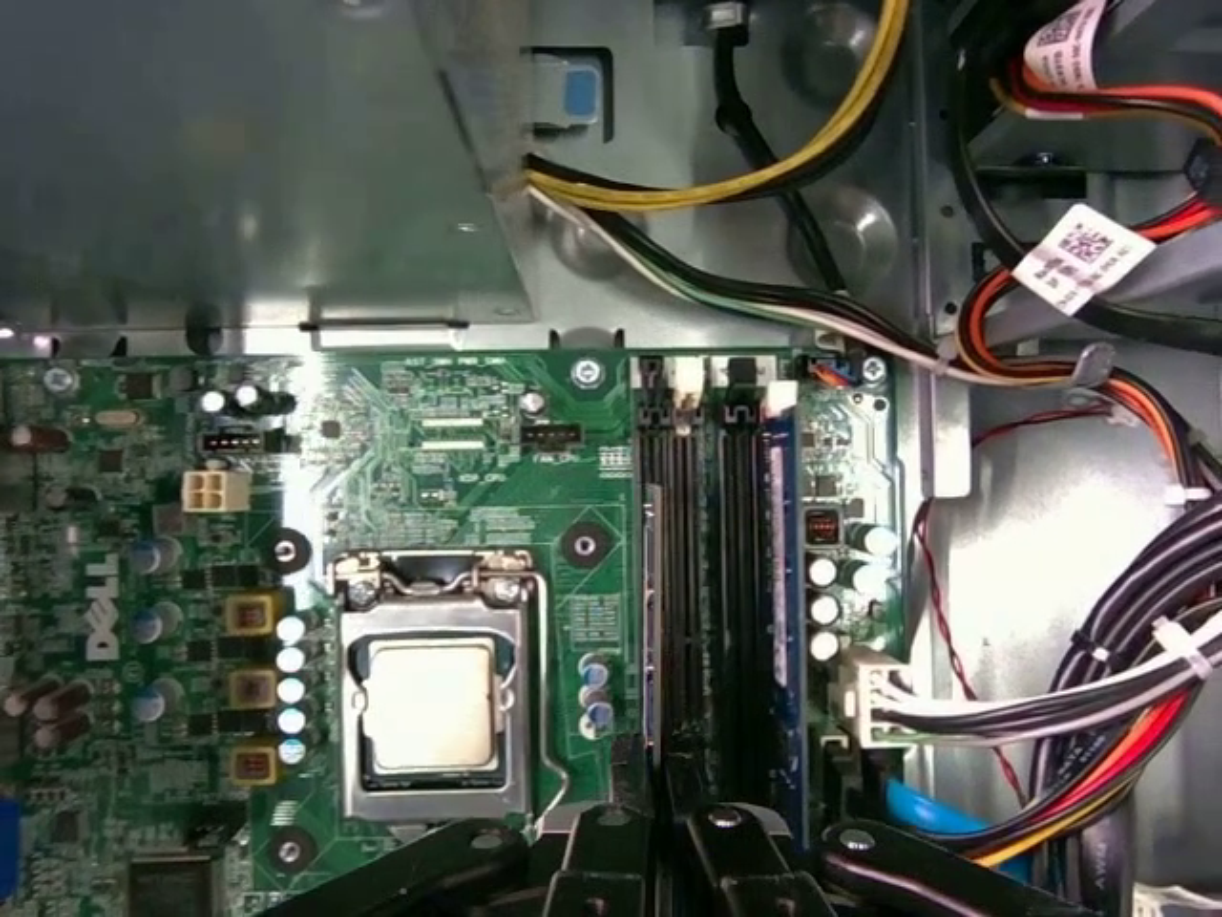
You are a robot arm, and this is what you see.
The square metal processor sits 7 in from the camera.
